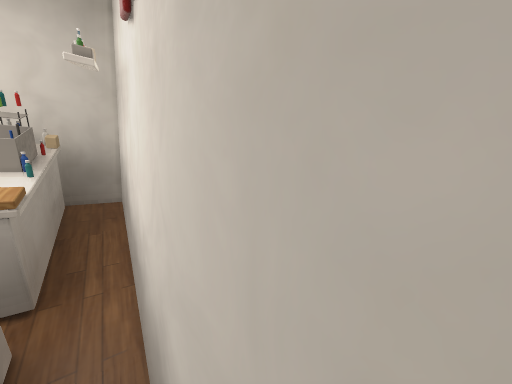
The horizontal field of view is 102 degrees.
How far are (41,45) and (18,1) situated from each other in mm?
335

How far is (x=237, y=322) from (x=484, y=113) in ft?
0.974

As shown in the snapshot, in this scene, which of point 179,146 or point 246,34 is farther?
point 179,146

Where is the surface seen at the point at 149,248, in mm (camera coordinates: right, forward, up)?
(-477, 923, -253)

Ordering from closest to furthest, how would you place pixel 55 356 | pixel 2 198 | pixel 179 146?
pixel 179 146
pixel 2 198
pixel 55 356

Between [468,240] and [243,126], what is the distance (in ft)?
0.652

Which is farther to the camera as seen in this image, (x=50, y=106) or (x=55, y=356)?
(x=50, y=106)

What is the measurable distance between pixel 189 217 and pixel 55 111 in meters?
3.042

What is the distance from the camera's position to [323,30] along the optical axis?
0.459 feet

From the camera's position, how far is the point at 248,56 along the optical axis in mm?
213

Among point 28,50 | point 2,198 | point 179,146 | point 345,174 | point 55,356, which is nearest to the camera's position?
point 345,174

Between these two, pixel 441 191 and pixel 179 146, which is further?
pixel 179 146

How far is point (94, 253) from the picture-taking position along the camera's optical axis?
210.4 cm

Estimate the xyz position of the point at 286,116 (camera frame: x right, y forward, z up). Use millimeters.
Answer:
(26, 173, 64)

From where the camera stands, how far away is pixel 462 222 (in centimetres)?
9.0

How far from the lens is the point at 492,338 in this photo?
0.277 ft

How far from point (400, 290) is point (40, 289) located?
8.187 feet

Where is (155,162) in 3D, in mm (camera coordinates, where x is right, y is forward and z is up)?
(-331, 680, 97)

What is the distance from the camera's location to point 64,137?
97.29 inches

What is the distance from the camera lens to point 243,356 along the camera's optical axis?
0.853 ft

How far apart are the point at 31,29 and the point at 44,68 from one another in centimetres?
33.0

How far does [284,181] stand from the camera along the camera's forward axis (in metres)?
0.180

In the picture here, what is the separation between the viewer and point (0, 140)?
147.6 centimetres
